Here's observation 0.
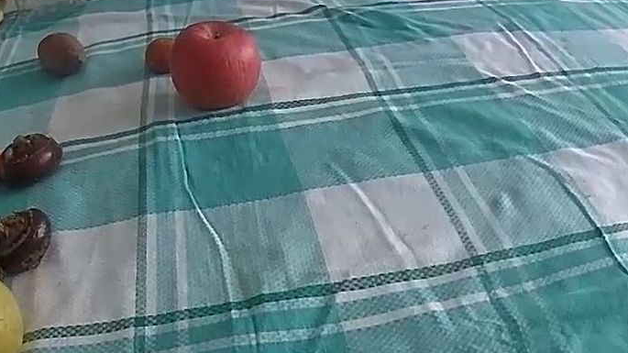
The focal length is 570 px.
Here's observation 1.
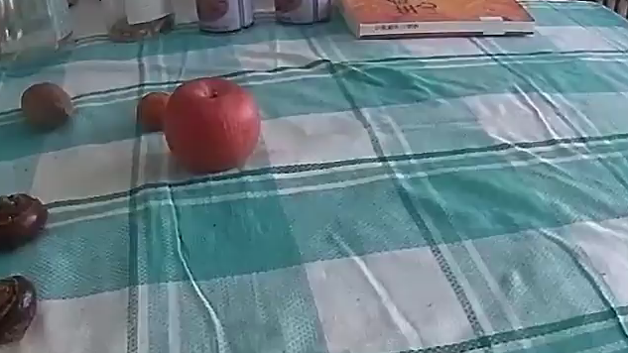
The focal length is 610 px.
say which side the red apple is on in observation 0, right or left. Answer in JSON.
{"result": "left"}
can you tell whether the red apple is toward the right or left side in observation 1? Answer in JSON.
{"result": "left"}
